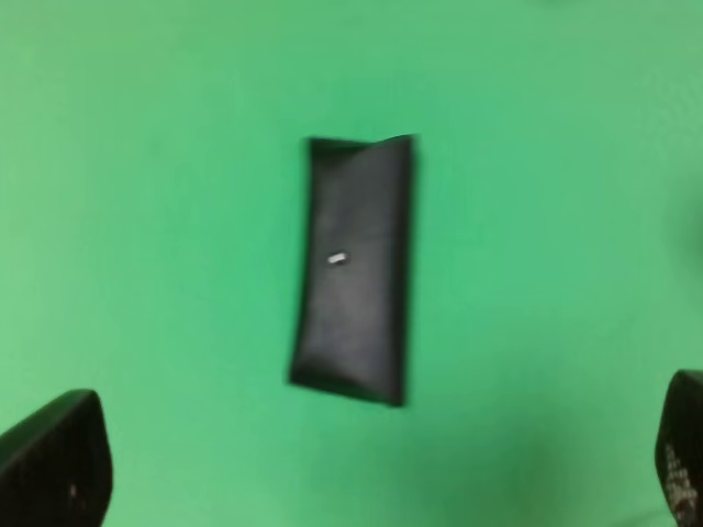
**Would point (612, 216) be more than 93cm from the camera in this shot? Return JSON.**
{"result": false}

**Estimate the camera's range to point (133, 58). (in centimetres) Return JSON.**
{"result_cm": 42.0}

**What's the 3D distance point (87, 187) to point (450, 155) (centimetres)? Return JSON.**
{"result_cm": 24.1}

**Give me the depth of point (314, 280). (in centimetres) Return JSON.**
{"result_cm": 42.5}

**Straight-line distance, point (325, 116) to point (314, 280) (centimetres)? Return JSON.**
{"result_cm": 11.3}

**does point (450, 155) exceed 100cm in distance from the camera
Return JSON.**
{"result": false}

